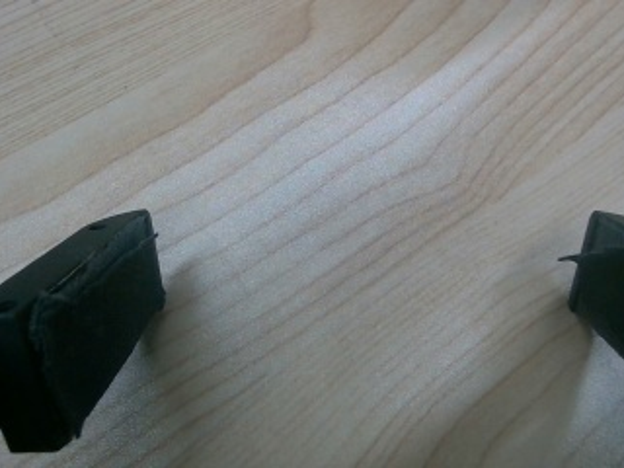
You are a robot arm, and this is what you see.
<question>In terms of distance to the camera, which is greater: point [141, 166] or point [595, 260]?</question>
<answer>point [141, 166]</answer>
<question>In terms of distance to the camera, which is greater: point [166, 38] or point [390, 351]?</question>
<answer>point [166, 38]</answer>
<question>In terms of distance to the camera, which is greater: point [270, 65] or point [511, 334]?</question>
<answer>point [270, 65]</answer>
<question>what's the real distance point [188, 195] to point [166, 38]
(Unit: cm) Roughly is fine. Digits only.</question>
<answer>6</answer>
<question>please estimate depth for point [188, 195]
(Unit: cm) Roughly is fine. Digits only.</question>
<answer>11</answer>
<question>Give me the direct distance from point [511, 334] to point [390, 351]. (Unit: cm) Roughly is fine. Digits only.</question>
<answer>3</answer>
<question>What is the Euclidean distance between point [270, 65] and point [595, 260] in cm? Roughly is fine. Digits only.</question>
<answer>10</answer>
